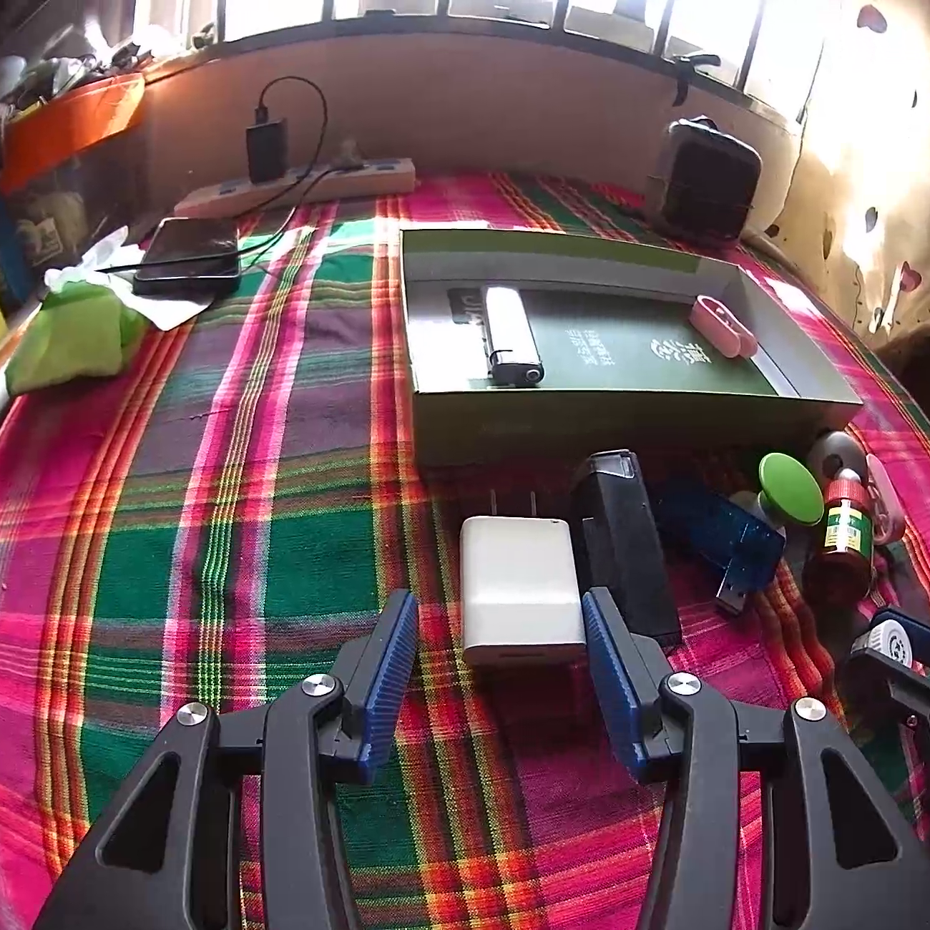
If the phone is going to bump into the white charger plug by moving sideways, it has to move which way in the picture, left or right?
right
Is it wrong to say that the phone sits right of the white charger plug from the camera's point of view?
yes
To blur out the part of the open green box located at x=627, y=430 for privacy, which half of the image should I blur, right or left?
right
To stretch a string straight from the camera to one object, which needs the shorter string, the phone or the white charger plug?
the white charger plug
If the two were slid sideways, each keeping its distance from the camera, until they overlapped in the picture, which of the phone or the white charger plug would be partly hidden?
the phone
